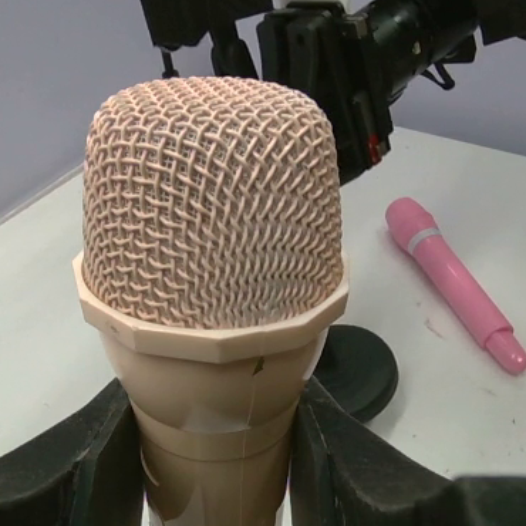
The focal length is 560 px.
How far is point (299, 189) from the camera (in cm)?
8.5
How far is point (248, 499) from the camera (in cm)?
11.8
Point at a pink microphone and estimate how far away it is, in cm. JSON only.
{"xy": [410, 223], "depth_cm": 59.5}
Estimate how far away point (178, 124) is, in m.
0.079
